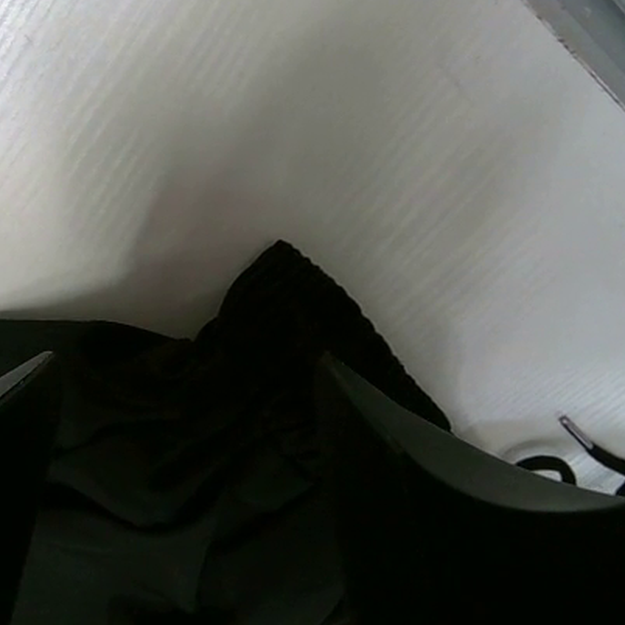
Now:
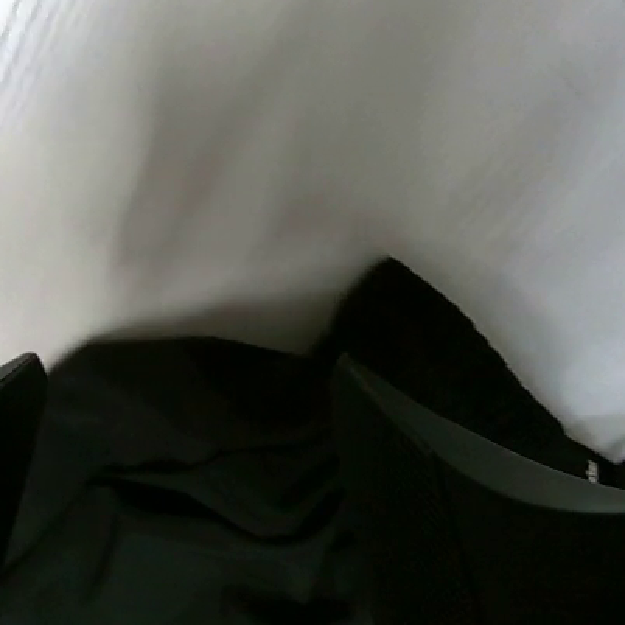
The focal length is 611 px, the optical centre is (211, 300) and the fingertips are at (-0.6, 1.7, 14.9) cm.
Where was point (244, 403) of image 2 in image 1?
[126, 384]
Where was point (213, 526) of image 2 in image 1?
[93, 518]
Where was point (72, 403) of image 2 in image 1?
out of view
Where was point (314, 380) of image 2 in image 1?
[195, 366]
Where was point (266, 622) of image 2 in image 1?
out of view
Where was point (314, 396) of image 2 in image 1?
[198, 378]
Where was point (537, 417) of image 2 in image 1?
[440, 420]
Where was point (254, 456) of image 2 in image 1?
[134, 439]
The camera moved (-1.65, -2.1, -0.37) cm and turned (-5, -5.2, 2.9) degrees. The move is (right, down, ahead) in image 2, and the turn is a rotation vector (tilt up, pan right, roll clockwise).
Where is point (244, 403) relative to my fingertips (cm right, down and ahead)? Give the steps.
Match in image 1: (126, 384)
Lens distortion: small
With the camera's turn undone = (126, 384) rotated by (5, 5.2, -2.9) degrees = (185, 332)
Shift in y = 332 - 403 = -71 px
Pixels from centre = 332 - 300 = 32 px
Depth = (focal length × move down - pixels from centre × move ahead) / shift = (611 × (-2.1) - 32 × (-0.37)) / (-71) = (-1283.1 - (-11.84)) / (-71) = -1271.26 / (-71) = 17.9 cm
Right of the camera = (x - centre x) × depth / focal length = (244 - 211) × 17.9 / 611 = 1.0 cm
Down from the camera = (y - centre y) × depth / focal length = (403 - 300) × 17.9 / 611 = 3.0 cm
From the fingertips = (right, down, depth) - fingertips = (1.0, 3.0, 17.9) - (-0.6, 1.7, 14.9) = (1.6, 1.3, 3.0) cm
Between the fingers? no
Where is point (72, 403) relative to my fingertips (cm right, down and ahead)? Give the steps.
Match in image 1: out of view, so can't triangulate
Depth by eye ≈ 19.8 cm
Right of the camera = (x - centre x) × depth / focal length = (72 - 211) × 19.8 / 611 = -4.5 cm
Down from the camera = (y - centre y) × depth / focal length = (403 - 300) × 19.8 / 611 = 3.3 cm
From the fingertips = (right, down, depth) - fingertips = (-4.5, 3.3, 19.8) - (-0.6, 1.7, 14.9) = (-3.9, 1.6, 4.9) cm
Between the fingers? no
